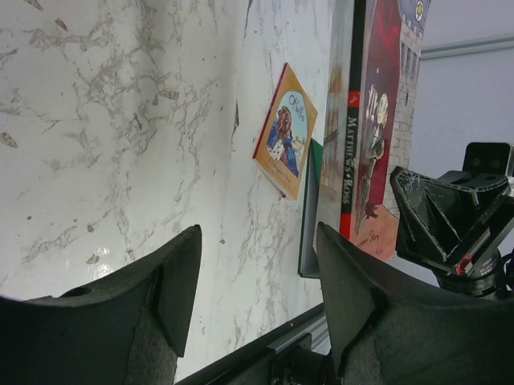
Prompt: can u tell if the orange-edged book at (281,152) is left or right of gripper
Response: right

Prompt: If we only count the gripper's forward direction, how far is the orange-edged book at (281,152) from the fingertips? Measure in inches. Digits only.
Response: 11.7

